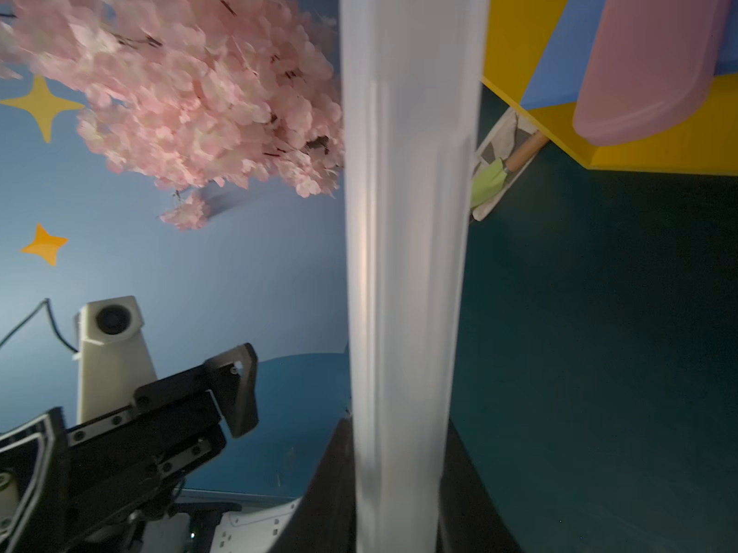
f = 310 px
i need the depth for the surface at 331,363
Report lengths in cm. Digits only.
71.7
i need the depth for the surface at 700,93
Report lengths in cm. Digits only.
16.8
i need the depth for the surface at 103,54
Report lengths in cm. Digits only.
29.8
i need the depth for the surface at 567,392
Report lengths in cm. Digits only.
32.5
